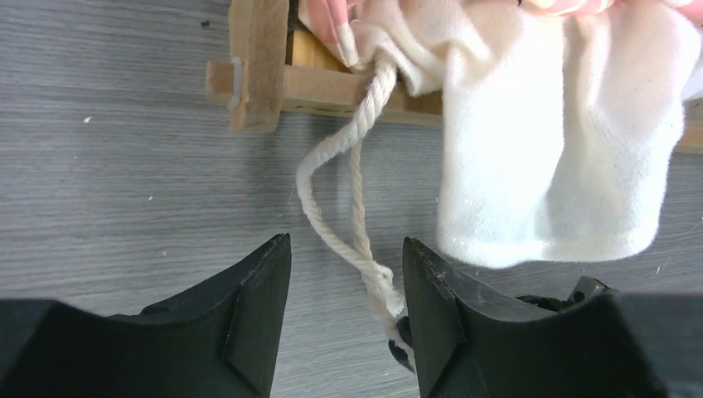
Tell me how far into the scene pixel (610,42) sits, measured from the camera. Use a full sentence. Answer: Relative to the camera, pixel (610,42) sits at a depth of 12.1 cm.
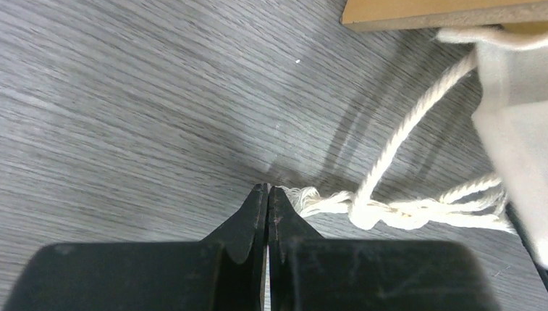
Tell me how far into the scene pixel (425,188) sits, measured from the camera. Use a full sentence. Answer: Relative to the camera, pixel (425,188) sits at a depth of 18.7 cm.
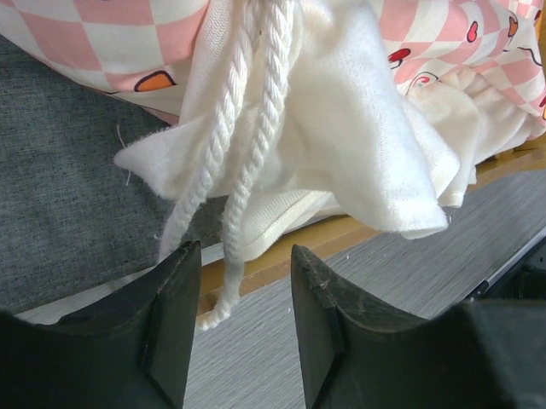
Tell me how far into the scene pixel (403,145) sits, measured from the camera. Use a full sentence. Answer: Relative to the camera, pixel (403,145) sits at a depth of 9.9 cm.
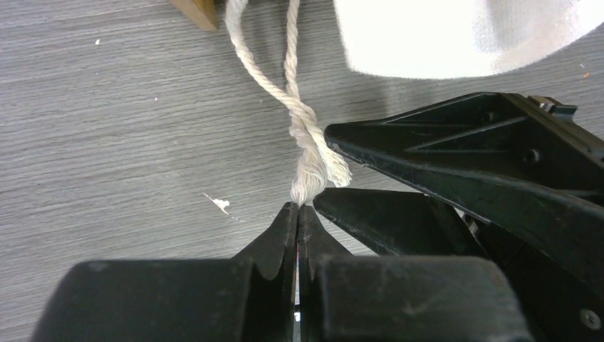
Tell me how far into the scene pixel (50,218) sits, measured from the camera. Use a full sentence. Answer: Relative to the camera, pixel (50,218) sits at a depth of 21.2 cm.
